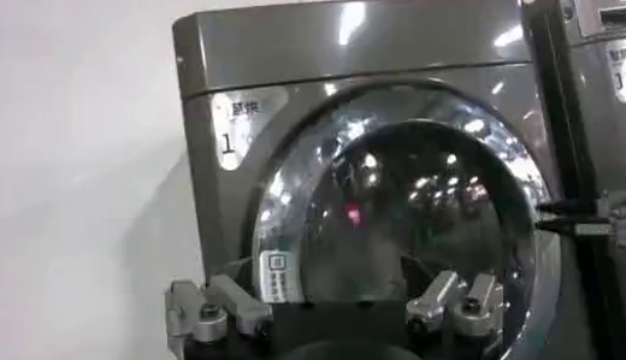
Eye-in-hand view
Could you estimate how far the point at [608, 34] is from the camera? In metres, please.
approx. 0.775 metres
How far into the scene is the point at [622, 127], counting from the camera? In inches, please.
approx. 30.4 inches
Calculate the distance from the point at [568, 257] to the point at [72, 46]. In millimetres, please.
approx. 1463 millimetres
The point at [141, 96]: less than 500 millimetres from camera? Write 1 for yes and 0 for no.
0
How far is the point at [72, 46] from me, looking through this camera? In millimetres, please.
approx. 1239 millimetres
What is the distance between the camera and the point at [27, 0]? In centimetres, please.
approx. 122.2 centimetres
